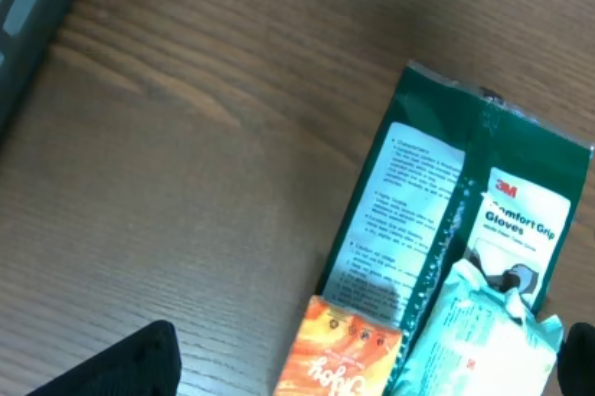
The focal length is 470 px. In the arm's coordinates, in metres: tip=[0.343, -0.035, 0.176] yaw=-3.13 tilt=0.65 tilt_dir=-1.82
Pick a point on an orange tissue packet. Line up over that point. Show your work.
Orange tissue packet: pixel (329, 389)
Spot straight below the gripper: (302, 291)
Offset right in the picture: about 0.012 m
Offset up in the picture: about -0.045 m
Picture right, in the arm's axes = (cos(yaw), sin(yaw)) = (cos(-3.13), sin(-3.13)) = (-1.000, -0.012)
Picture up, in the arm's axes = (-sin(yaw), cos(yaw)) = (0.012, -1.000)
Move = offset right * picture right + offset up * picture up = 0.012 * (-1.000, -0.012) + (-0.045) * (0.012, -1.000) = (-0.013, 0.045) m
Goal = tip + move = (0.343, -0.035) + (-0.013, 0.045) = (0.330, 0.010) m
Length of the move = sqrt((-0.013)^2 + 0.045^2) = 0.047 m
Lined up to begin with (within 0.02 m)? 0.047 >= 0.02, so no
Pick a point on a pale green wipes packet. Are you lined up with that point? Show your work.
Pale green wipes packet: pixel (480, 365)
Spot straight below the gripper: (302, 291)
Offset right in the picture: about 0.093 m
Offset up in the picture: about -0.035 m
Picture right, in the arm's axes = (cos(yaw), sin(yaw)) = (cos(-3.13), sin(-3.13)) = (-1.000, -0.012)
Picture up, in the arm's axes = (-sin(yaw), cos(yaw)) = (0.012, -1.000)
Move = offset right * picture right + offset up * picture up = 0.093 * (-1.000, -0.012) + (-0.035) * (0.012, -1.000) = (-0.093, 0.034) m
Goal = tip + move = (0.343, -0.035) + (-0.093, 0.034) = (0.250, -0.001) m
Length of the move = sqrt((-0.093)^2 + 0.034^2) = 0.099 m
Lined up (within 0.02 m)? 0.099 >= 0.02, so no
